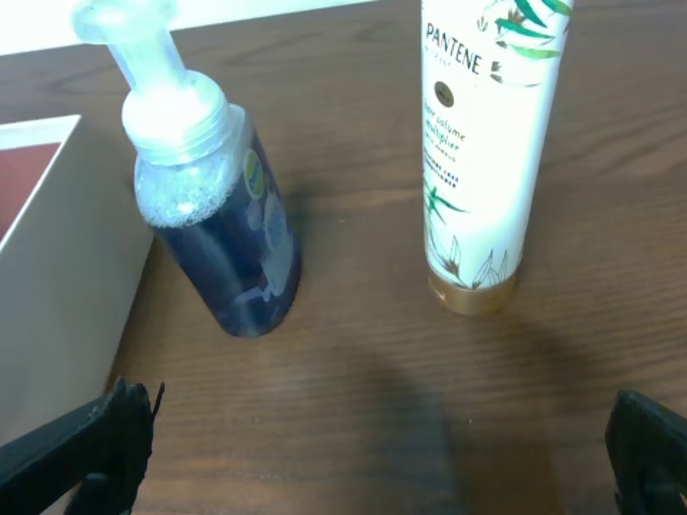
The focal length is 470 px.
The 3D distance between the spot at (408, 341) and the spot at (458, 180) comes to 0.098 m.
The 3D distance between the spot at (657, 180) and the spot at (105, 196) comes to 0.335 m.
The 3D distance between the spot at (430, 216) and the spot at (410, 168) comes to 0.131 m.
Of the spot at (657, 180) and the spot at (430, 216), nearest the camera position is the spot at (430, 216).
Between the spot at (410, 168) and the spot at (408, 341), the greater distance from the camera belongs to the spot at (410, 168).
